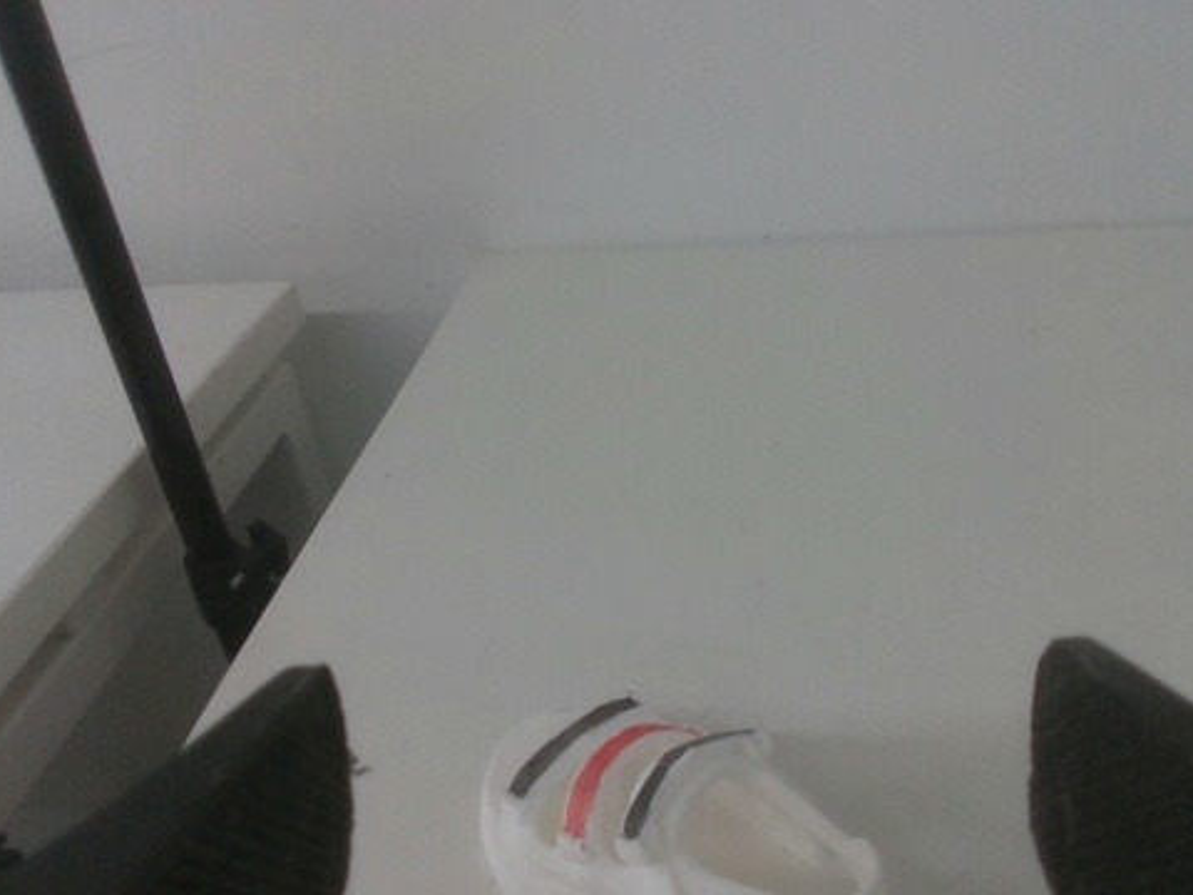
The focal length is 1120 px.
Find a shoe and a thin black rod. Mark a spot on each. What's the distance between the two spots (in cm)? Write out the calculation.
Shoe: pixel (662, 814), depth ≈ 24.7 cm
Thin black rod: pixel (118, 324), depth ≈ 42.9 cm
Gap across the image ≈ 24.2 cm
Depth gap = 42.9 − 24.7 = 18.2 cm
Distance = √(gap across the image² + depth gap²) = √(24.2² + 18.2²) = 30.3 cm
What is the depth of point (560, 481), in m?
0.452
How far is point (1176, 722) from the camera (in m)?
0.095
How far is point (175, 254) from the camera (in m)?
0.677
